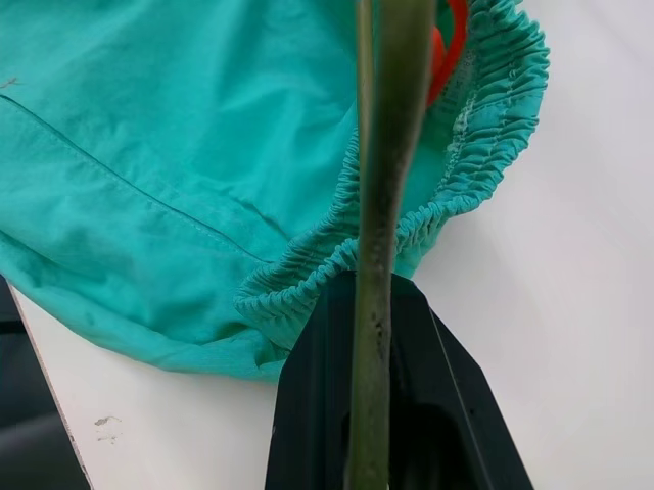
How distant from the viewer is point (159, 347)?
11.9 cm

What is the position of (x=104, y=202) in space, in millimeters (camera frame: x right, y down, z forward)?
(-73, -14, 135)

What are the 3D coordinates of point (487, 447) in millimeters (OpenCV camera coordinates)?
(23, 28, 55)

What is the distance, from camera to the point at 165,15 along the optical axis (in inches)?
6.29

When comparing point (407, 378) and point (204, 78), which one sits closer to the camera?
point (407, 378)

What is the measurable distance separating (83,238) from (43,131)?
46 millimetres

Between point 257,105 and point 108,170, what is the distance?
0.194 feet

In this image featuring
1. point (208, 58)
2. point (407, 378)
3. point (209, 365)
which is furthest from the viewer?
point (208, 58)

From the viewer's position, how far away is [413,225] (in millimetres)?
96

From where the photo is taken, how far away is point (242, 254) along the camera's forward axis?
0.132 metres

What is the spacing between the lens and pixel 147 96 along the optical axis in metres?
0.153

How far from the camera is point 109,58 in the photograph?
0.152m

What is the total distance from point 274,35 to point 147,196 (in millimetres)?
85

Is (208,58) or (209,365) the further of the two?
(208,58)

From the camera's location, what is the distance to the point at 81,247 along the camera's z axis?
0.417 ft

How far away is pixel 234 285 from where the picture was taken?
0.415 ft

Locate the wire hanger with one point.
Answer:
[382,154]

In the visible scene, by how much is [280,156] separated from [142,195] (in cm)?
5.0
